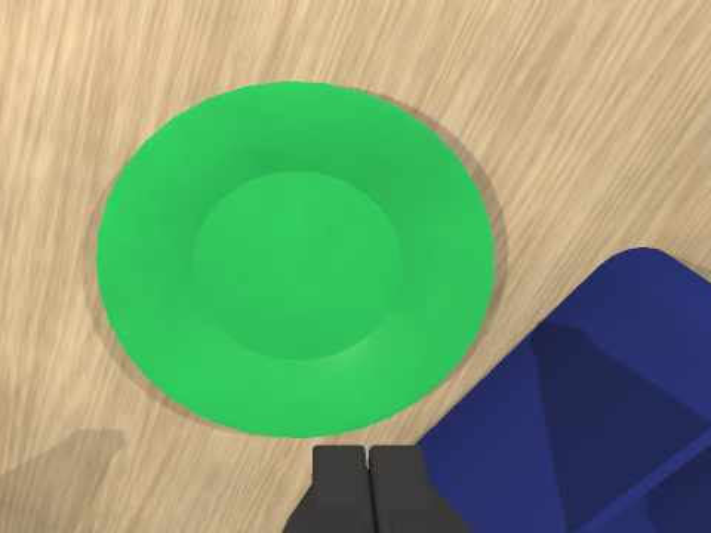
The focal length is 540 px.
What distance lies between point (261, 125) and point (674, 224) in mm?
177

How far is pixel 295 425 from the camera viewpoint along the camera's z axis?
0.249 metres

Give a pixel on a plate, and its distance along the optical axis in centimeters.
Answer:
[295,259], 22.6 centimeters

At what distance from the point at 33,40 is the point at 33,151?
41 millimetres

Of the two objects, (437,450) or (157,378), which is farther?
(437,450)

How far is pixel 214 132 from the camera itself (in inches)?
7.50

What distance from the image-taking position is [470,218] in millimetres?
211

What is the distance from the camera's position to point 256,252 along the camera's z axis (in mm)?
223

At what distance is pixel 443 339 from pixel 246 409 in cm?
9.4

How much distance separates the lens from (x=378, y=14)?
0.192m

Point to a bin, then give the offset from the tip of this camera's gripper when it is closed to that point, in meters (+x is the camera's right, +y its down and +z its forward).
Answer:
[628, 415], offset (0.091, 0.014, 0.090)

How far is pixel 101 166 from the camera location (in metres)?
0.206

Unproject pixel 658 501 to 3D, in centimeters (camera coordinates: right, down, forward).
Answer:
(14.9, 11.6, 27.8)

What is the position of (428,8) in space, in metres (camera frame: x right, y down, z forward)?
(0.025, -0.091, 0.193)

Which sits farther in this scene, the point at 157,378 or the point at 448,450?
the point at 448,450

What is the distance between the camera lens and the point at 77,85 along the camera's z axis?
0.631ft

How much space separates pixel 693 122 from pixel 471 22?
0.098 metres

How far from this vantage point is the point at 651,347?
0.654 ft

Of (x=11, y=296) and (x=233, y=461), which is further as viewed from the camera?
(x=233, y=461)
